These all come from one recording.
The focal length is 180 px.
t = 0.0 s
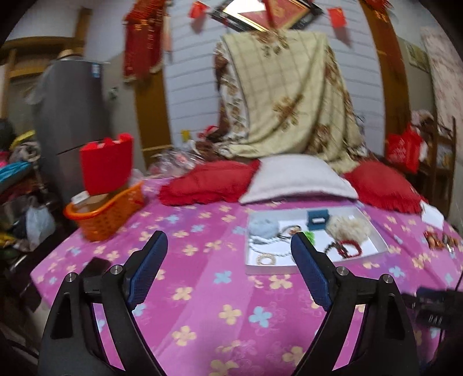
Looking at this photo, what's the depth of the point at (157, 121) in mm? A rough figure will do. 1339
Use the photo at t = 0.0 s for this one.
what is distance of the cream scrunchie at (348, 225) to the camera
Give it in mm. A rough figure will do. 366
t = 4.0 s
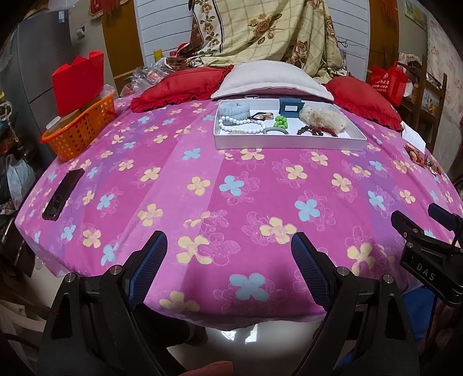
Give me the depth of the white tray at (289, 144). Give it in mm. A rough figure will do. 326
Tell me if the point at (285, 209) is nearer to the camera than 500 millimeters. yes
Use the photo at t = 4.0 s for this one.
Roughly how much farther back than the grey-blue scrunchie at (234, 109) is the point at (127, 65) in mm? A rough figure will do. 614
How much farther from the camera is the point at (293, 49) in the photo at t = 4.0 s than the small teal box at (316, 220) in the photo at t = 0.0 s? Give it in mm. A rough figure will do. 339
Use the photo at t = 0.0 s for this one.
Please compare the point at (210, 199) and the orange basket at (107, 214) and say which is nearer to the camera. orange basket at (107, 214)
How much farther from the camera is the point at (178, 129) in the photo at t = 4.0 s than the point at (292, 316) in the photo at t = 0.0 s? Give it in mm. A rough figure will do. 199
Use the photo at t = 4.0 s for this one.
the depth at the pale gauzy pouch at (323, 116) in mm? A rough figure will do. 353
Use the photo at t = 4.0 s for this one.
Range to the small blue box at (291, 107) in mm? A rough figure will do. 426
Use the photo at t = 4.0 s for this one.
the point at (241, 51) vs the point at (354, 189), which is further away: point at (241, 51)
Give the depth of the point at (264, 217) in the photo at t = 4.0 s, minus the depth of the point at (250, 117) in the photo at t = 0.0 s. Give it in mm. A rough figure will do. -884
